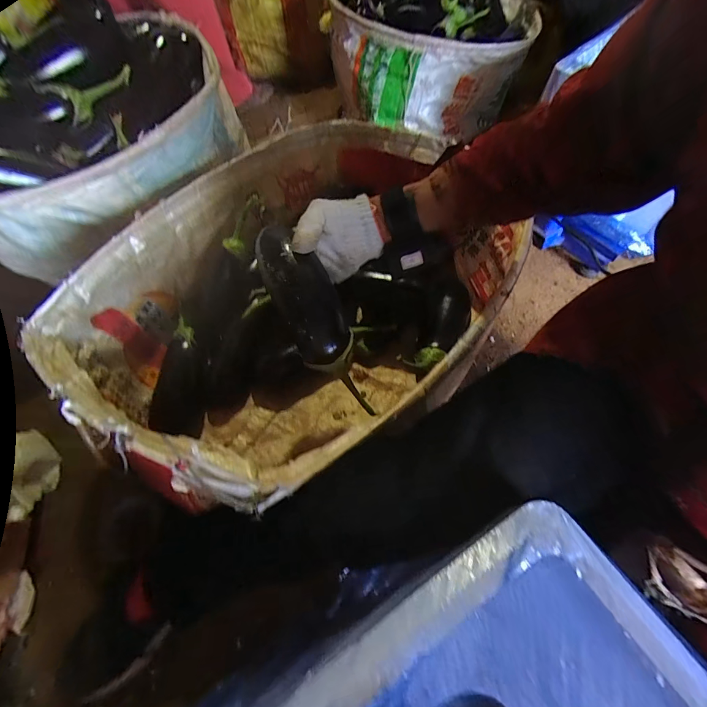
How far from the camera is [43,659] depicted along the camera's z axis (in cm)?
47.4

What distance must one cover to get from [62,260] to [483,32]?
1.237 meters

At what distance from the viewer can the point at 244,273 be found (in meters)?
0.665

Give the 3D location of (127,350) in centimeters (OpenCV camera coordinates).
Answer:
(-36.7, -0.5, 57.1)

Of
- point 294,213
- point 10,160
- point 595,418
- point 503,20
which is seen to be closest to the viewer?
point 595,418

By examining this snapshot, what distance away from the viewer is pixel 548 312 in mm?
742

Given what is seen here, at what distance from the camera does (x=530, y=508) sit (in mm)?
241

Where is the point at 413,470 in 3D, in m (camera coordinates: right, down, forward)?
(0.049, 0.095, 0.287)

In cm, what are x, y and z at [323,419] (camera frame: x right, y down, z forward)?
(-5.3, 11.5, 61.2)

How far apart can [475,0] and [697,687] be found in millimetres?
1438

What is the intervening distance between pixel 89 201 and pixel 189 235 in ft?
0.501

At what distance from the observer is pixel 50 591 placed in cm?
50.8

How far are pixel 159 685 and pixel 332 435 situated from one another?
0.394 m

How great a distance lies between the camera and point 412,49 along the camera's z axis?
79.0 cm

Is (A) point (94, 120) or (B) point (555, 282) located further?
(B) point (555, 282)

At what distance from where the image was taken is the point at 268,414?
2.026 feet

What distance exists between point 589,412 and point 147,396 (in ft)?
2.040

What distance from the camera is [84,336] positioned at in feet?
1.615

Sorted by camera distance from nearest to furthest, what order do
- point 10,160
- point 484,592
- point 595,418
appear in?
point 484,592 < point 595,418 < point 10,160

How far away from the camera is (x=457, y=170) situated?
1.167 feet

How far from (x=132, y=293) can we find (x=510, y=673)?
0.661 m

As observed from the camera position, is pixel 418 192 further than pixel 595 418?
Yes

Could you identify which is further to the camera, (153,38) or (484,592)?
(153,38)
